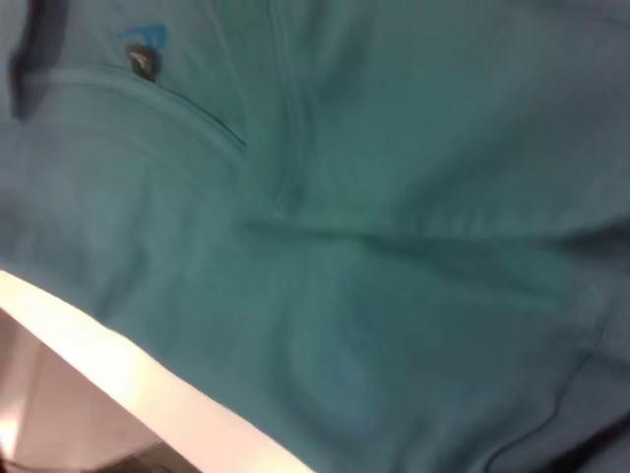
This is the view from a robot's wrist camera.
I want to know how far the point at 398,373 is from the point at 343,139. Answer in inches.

3.8 inches

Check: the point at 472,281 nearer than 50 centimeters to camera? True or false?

true

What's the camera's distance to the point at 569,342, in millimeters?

205 millimeters

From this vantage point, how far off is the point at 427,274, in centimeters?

22.3 centimeters

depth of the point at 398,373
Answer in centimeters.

22.6 centimeters

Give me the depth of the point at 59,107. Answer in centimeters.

32.9 centimeters

